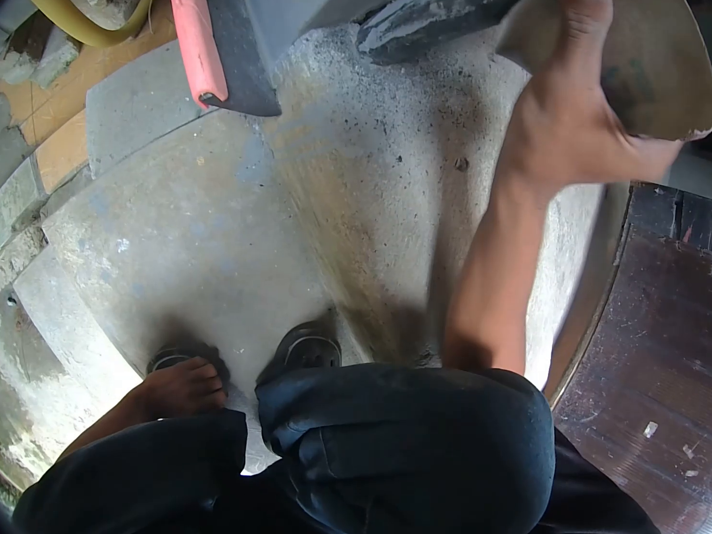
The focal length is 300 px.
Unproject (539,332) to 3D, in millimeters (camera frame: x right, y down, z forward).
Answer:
(322, 119, 441)

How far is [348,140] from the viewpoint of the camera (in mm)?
204

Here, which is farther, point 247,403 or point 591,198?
point 591,198

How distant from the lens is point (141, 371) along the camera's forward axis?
13.76 inches

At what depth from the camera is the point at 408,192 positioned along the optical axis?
0.240 meters

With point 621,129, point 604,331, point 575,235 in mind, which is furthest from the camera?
point 575,235

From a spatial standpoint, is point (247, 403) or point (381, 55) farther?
point (247, 403)

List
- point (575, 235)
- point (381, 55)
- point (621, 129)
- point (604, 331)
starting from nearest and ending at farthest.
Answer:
point (621, 129) → point (381, 55) → point (604, 331) → point (575, 235)

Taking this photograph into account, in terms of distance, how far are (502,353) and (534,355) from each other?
0.332m

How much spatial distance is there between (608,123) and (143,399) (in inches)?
19.75

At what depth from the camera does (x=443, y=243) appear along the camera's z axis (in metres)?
0.274

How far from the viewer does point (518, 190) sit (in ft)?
0.457

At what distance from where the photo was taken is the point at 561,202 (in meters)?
0.464

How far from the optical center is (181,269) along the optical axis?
0.349m

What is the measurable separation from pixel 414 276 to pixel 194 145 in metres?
0.302

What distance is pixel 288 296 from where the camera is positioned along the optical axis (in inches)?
17.05

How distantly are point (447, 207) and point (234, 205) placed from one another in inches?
10.25

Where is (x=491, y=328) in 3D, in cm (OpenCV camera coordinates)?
(10.4, 4.8, 20.8)

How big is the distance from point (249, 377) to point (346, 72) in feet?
1.478

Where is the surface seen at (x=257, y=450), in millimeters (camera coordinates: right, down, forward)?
(-208, 372, 496)

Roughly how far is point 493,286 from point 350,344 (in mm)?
363

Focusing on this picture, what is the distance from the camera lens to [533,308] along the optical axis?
0.401 metres
